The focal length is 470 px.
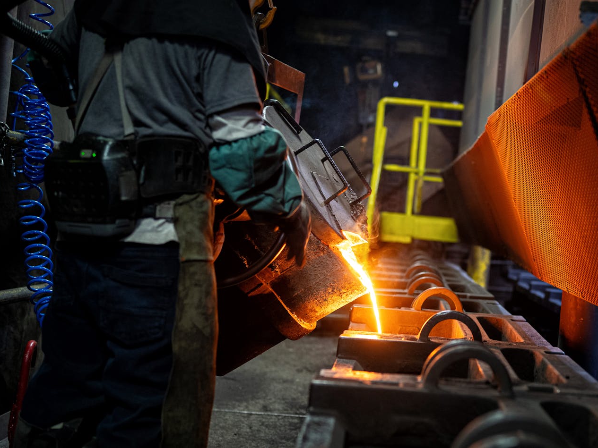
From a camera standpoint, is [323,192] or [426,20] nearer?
[323,192]

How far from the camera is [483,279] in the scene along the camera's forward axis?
15.1 feet

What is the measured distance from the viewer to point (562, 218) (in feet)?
5.27

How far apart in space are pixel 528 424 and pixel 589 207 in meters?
0.84

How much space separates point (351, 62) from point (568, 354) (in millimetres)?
6271

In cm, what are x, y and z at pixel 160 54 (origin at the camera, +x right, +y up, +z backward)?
(-38, 47, -128)

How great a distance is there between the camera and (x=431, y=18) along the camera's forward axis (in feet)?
23.6

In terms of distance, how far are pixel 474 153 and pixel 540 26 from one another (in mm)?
784

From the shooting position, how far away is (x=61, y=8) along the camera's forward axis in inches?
96.2

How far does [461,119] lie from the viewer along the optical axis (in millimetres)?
7088

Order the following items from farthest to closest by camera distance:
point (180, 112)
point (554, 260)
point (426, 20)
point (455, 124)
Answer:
point (426, 20) → point (455, 124) → point (554, 260) → point (180, 112)

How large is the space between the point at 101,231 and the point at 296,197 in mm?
547

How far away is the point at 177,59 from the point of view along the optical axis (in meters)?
1.28

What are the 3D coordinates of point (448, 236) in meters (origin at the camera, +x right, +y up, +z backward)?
(1.56, -0.13, -4.88)

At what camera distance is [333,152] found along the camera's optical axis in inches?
89.2

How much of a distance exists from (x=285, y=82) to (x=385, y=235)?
294 cm

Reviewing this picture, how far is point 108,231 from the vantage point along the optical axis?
48.6 inches

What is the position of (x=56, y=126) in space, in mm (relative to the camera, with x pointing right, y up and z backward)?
(-1275, 513, -2446)

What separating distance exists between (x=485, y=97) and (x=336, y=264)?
106 inches

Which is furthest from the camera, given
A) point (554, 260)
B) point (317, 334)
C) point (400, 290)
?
point (317, 334)

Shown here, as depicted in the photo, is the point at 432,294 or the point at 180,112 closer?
the point at 180,112

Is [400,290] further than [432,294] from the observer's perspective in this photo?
Yes

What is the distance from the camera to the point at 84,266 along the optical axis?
1.31 m
